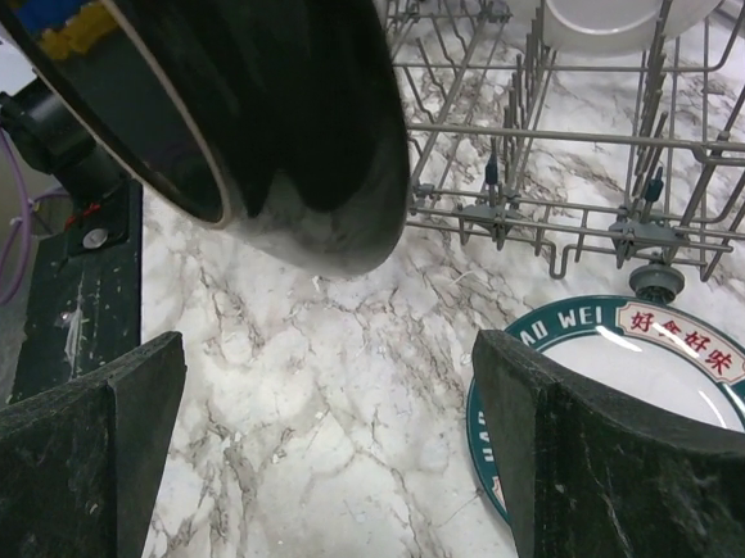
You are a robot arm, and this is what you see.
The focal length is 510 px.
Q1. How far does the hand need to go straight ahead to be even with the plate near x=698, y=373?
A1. Roughly 8.3 centimetres

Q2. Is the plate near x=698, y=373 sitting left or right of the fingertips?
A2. Right

